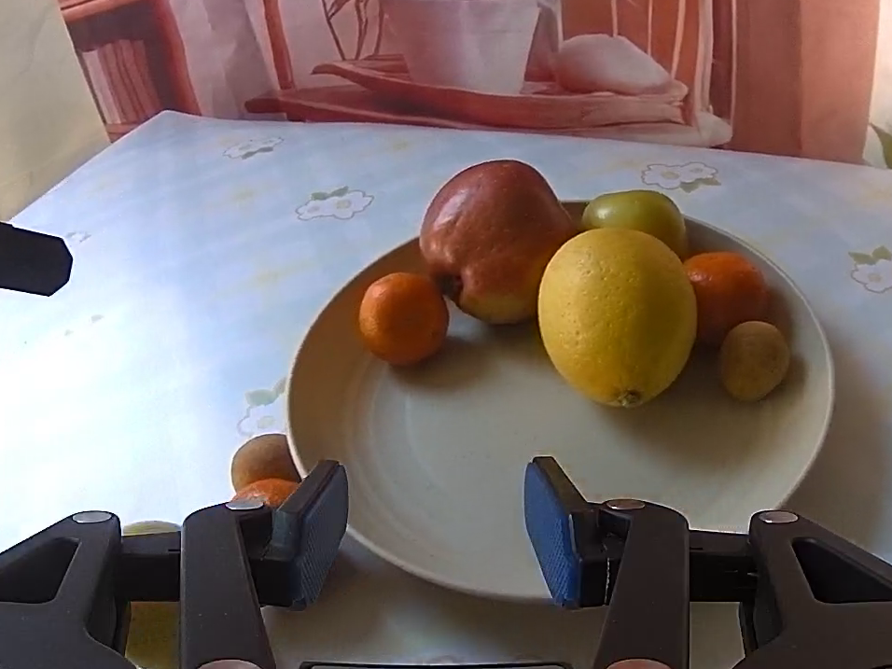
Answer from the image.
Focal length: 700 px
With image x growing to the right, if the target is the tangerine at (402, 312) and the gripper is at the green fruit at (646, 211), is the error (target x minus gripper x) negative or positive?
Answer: negative
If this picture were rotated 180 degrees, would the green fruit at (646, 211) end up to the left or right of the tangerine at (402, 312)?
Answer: left
